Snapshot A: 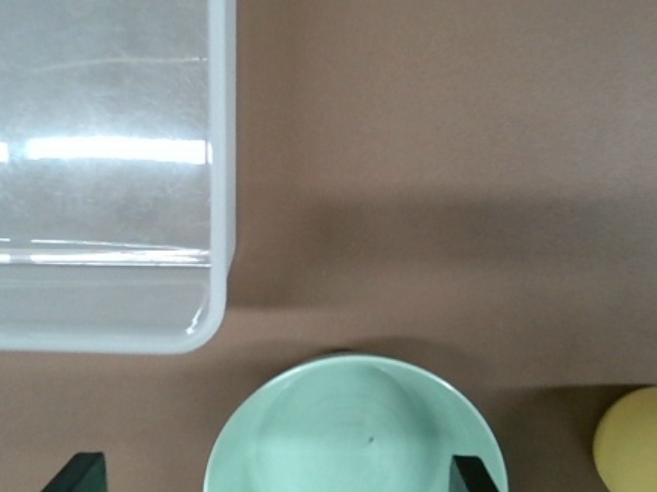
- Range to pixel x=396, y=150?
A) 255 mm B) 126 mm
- A) 255 mm
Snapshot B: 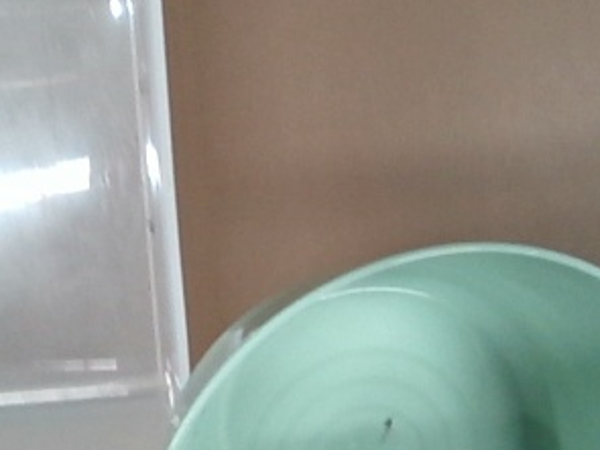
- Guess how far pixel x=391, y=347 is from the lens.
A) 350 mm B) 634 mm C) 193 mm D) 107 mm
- C) 193 mm
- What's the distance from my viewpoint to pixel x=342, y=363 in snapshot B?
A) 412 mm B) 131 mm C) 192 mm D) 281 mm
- C) 192 mm
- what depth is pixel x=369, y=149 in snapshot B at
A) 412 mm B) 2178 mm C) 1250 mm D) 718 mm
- A) 412 mm
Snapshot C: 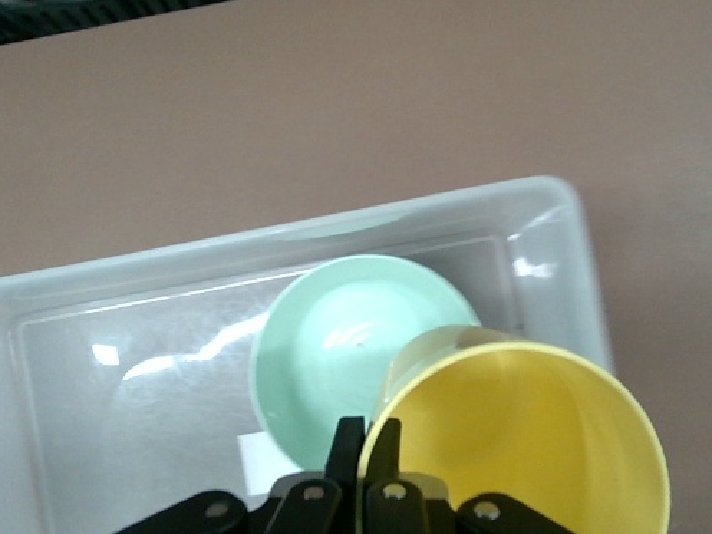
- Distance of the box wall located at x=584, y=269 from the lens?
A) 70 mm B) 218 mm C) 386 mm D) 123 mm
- B) 218 mm
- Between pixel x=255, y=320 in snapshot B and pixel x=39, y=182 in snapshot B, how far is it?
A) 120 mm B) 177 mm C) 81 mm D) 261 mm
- D) 261 mm
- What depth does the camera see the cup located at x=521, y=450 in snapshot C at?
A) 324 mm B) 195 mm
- B) 195 mm
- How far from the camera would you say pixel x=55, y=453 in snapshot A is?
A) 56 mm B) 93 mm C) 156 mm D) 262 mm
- D) 262 mm
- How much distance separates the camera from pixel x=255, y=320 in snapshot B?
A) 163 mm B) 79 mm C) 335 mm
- A) 163 mm
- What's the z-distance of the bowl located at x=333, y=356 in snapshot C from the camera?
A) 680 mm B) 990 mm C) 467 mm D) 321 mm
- D) 321 mm
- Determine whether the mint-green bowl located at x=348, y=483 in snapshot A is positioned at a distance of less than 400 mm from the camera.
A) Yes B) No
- A) Yes
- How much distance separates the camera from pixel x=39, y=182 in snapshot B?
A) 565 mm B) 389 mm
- B) 389 mm
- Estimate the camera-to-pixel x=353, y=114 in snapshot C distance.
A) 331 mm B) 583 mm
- A) 331 mm
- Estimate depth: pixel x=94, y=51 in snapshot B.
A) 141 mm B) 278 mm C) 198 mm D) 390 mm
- D) 390 mm
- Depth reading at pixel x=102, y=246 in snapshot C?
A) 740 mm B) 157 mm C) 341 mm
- C) 341 mm
